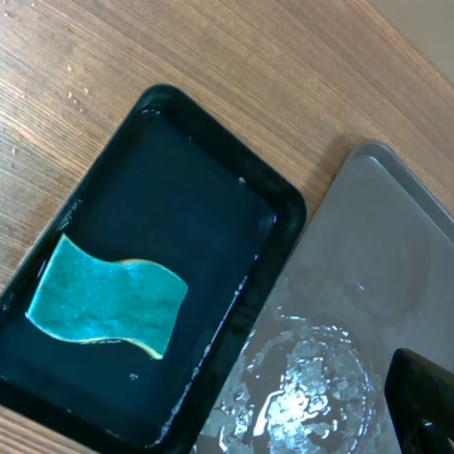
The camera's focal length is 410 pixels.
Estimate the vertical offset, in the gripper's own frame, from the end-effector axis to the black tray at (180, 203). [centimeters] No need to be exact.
down: 7 centimeters

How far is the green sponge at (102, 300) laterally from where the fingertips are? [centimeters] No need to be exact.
left: 6 centimeters

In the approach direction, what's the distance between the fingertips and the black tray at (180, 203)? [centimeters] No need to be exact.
27 centimeters

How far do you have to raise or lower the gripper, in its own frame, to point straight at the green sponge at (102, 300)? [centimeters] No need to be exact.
down: 12 centimeters

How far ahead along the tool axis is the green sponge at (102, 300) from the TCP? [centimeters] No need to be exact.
18 centimeters

